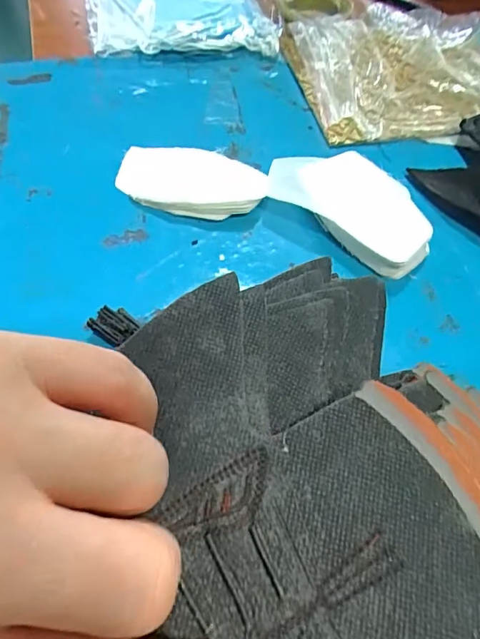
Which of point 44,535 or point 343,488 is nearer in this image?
point 44,535

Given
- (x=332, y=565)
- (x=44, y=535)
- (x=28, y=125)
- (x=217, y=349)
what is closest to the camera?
(x=44, y=535)

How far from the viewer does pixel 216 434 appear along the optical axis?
145 mm

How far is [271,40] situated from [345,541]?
430 millimetres

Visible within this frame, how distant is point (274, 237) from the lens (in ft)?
1.031

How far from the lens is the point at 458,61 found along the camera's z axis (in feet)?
1.414

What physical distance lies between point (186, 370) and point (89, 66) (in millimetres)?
359

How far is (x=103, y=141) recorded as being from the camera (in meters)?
0.355

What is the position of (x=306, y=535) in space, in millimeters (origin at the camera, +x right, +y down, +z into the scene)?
(19, 62, 133)

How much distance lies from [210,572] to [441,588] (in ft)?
0.212

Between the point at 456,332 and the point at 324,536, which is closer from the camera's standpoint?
the point at 324,536

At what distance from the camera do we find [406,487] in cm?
14.1

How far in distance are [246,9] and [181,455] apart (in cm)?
42.7

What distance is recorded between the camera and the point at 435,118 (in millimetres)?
390

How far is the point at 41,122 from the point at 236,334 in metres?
0.301

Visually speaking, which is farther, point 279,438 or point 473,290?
point 473,290

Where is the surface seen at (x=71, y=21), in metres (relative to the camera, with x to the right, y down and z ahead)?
(-0.173, -0.307, 0.481)

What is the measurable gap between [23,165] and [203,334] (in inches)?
9.84

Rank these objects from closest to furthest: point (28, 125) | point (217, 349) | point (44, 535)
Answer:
point (44, 535), point (217, 349), point (28, 125)

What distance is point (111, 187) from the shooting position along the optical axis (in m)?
0.327

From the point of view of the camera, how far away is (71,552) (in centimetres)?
9.3

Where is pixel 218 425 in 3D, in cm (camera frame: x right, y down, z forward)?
(-0.7, 3.3, 14.6)

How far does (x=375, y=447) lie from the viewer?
0.145 m
